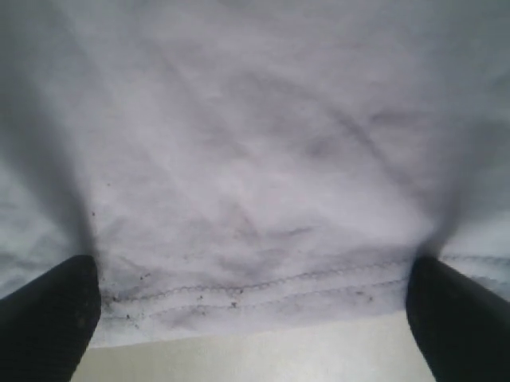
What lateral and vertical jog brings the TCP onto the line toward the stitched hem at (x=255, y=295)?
0.1 cm to the right, 1.0 cm down
